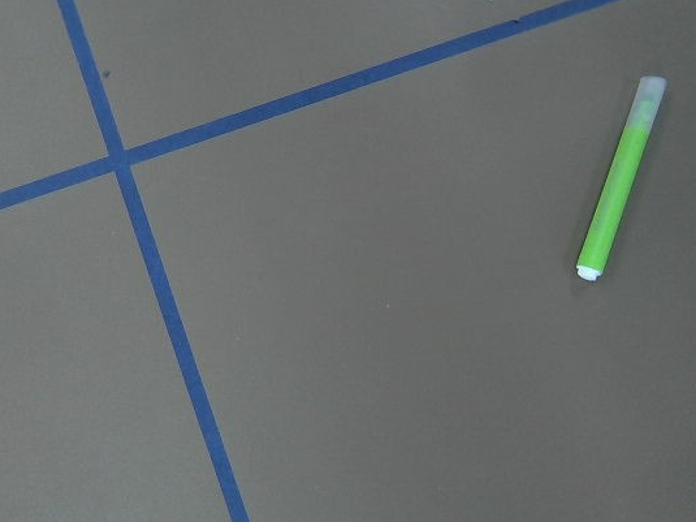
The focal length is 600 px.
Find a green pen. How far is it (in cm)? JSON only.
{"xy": [619, 178], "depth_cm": 37.4}
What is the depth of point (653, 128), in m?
0.389
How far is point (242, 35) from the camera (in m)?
0.385
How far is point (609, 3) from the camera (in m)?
0.392
